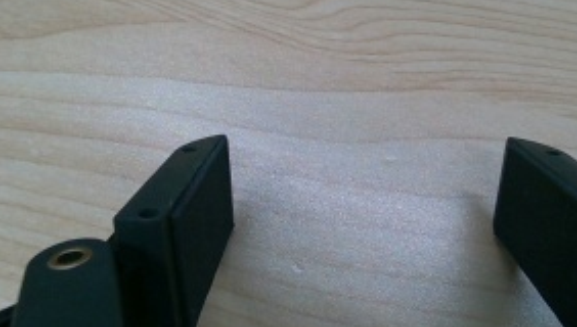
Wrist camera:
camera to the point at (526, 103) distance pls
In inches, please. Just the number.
4.7

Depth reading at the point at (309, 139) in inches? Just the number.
4.7

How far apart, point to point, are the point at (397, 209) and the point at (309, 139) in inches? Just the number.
1.2

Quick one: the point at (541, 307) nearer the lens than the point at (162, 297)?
Nope

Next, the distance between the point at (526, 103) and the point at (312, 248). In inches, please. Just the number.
2.9

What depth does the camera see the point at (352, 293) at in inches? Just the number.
4.1

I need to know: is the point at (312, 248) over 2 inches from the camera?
Yep

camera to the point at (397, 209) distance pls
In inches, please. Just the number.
4.3

